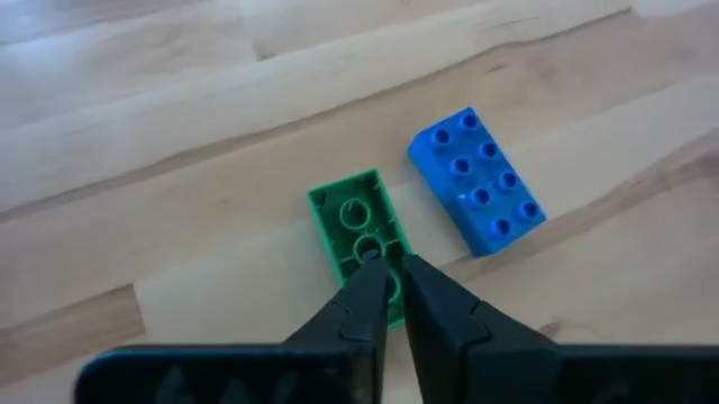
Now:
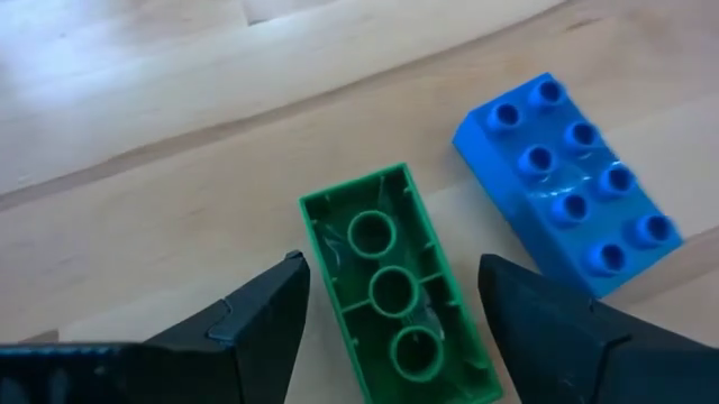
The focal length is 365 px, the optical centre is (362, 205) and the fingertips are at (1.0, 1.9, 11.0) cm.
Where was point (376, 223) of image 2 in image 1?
[358, 207]
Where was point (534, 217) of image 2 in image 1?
[457, 202]
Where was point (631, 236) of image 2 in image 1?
[514, 215]
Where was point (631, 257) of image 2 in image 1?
[514, 228]
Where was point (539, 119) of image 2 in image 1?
[462, 139]
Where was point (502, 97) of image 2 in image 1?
[439, 123]
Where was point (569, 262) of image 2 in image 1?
[476, 230]
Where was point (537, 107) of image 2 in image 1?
[461, 131]
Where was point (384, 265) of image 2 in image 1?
[363, 233]
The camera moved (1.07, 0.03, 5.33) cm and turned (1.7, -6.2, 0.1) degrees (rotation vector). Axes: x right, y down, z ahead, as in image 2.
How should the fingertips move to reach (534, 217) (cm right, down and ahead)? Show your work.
Match in image 1: (457, 202)
Lens distortion: small
With the camera's turn undone = (457, 202) rotated by (-1.7, 6.2, -0.1) degrees = (501, 213)
Shift in x = 501 − 534 = -33 px
Pixels from centre = 501 − 362 = 139 px
Depth = (focal length × move right − pixels from centre × move ahead) / shift = (365 × 1.07 − 139 × 5.33) / (-33) = (390.55 − 740.87) / (-33) = -350.32 / (-33) = 10.6 cm
Right of the camera = (x − centre x) × depth / focal length = (534 − 362) × 10.6 / 365 = 5.0 cm
Down from the camera = (y − centre y) × depth / focal length = (217 − 205) × 10.6 / 365 = 0.3 cm
From the fingertips = (right, down, depth) − fingertips = (5.0, 0.3, 10.6) − (1.0, 1.9, 11.0) = (4.0, -1.6, -0.4) cm
Between the fingers? maybe
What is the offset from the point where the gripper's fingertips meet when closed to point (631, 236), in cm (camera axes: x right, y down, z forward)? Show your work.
Match in image 1: (514, 215)
Lens distortion: small
With the camera's turn undone = (514, 215) rotated by (-1.7, 6.2, -0.1) degrees = (563, 226)
Shift in x = 563 − 631 = -68 px
Pixels from centre = 563 − 362 = 201 px
Depth = (focal length × move right − pixels from centre × move ahead) / shift = (365 × 1.07 − 201 × 5.33) / (-68) = (390.55 − 1071.33) / (-68) = -680.78 / (-68) = 10.0 cm
Right of the camera = (x − centre x) × depth / focal length = (631 − 362) × 10.0 / 365 = 7.4 cm
Down from the camera = (y − centre y) × depth / focal length = (236 − 205) × 10.0 / 365 = 0.8 cm
From the fingertips = (right, down, depth) − fingertips = (7.4, 0.8, 10.0) − (1.0, 1.9, 11.0) = (6.4, -1.1, -1.0) cm
Between the fingers? no
